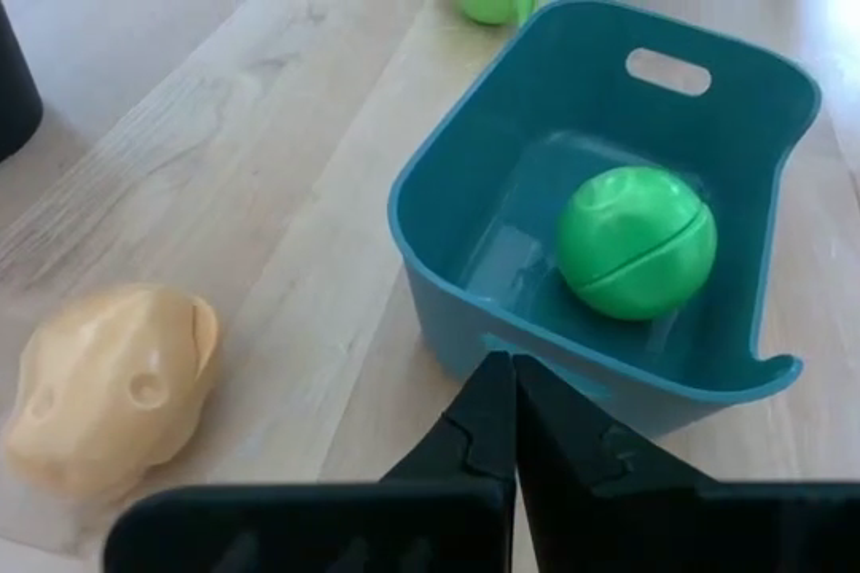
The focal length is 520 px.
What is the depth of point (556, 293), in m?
0.188
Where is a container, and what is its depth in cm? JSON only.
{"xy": [558, 118], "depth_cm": 23.0}
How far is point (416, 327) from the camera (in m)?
0.176
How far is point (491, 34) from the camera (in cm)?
29.4
